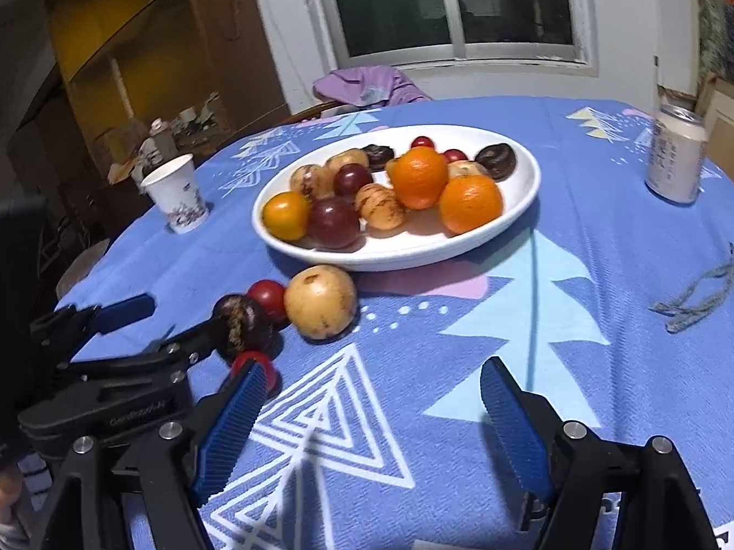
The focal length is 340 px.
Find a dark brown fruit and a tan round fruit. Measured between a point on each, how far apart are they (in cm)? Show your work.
Dark brown fruit: at (242, 320), depth ≈ 18.1 cm
Tan round fruit: at (321, 303), depth ≈ 18.8 cm
Gap across the image ≈ 4.7 cm
Depth gap = 18.8 − 18.1 = 0.7 cm
Distance = √(gap across the image² + depth gap²) = √(4.7² + 0.7²) = 4.8 cm
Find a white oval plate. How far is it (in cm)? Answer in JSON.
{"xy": [400, 257], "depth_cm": 19.6}
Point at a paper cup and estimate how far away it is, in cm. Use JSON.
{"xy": [179, 194], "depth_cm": 34.8}
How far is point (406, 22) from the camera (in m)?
1.173
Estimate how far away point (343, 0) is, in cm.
116.1
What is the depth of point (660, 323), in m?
0.149
